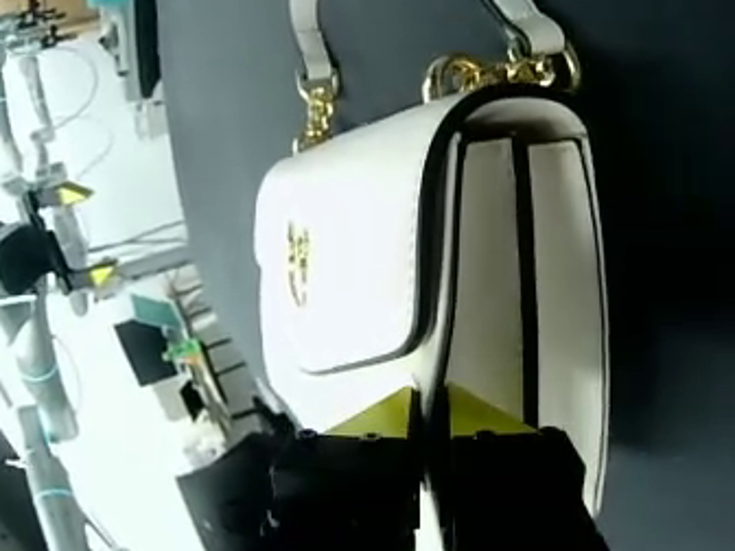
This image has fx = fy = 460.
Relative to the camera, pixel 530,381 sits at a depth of 121 mm.
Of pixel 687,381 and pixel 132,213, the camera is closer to pixel 687,381.
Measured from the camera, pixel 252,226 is 477 mm away.
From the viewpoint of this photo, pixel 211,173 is 582 mm away.
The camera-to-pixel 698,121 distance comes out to 94 mm.
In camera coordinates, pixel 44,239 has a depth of 469 mm.
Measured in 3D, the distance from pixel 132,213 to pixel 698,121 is 3337 mm.
